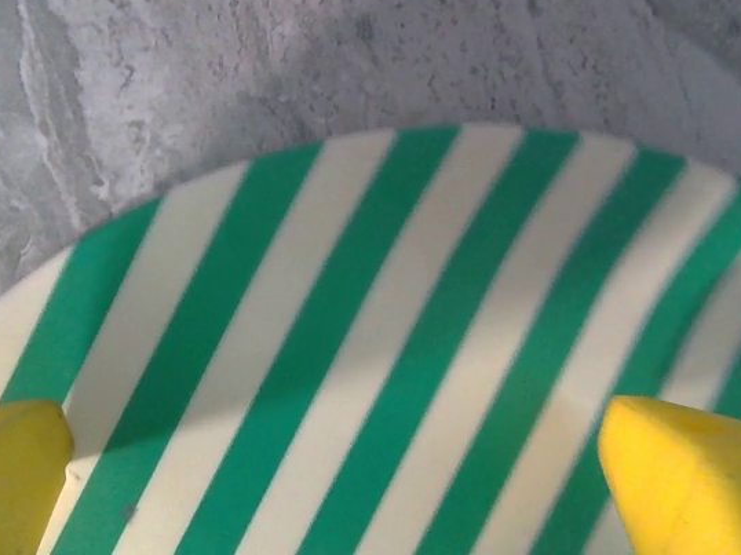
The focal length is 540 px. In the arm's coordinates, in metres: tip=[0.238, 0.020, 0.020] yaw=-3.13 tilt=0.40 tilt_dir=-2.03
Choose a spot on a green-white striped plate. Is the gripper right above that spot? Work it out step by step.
Green-white striped plate: at (354, 344)
Spot straight below the gripper: (324, 411)
Error right in the picture ~ 0.005 m
Error up in the picture ~ 0.013 m
Picture right, in the arm's axes = (cos(yaw), sin(yaw)) = (cos(-3.13), sin(-3.13)) = (-1.000, -0.012)
Picture up, in the arm's axes = (-sin(yaw), cos(yaw)) = (0.012, -1.000)
Move = error right * picture right + error up * picture up = 0.005 * (-1.000, -0.012) + 0.013 * (0.012, -1.000) = (-0.005, -0.013) m
Goal = tip + move = (0.238, 0.020) + (-0.005, -0.013) = (0.233, 0.007) m
Length of the move = sqrt((-0.005)**2 + (-0.013)**2) = 0.014 m
Lined up (within 0.02 m)? 0.014 < 0.02, so yes
